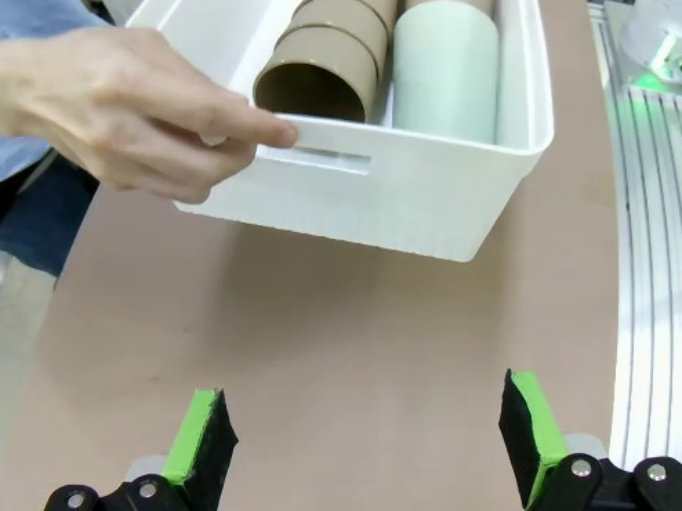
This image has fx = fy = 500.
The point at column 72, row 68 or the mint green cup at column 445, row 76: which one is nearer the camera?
the point at column 72, row 68
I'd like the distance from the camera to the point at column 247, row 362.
around 46 cm
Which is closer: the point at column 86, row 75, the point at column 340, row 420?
the point at column 86, row 75
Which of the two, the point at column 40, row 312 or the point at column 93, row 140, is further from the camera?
the point at column 40, row 312
